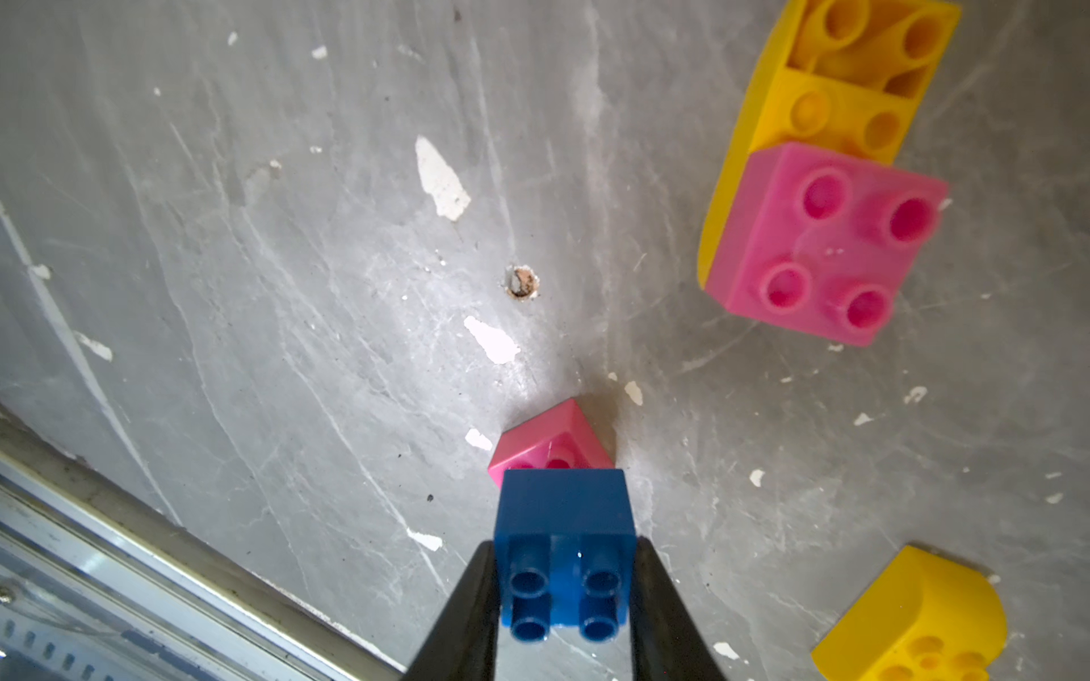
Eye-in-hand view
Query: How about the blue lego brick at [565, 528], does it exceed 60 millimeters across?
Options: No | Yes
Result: No
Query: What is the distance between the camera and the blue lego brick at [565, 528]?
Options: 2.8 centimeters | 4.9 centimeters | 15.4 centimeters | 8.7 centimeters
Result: 8.7 centimeters
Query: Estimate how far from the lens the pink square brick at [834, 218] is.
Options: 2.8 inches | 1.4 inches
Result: 2.8 inches
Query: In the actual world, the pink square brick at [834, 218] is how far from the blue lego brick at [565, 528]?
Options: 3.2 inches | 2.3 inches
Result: 3.2 inches
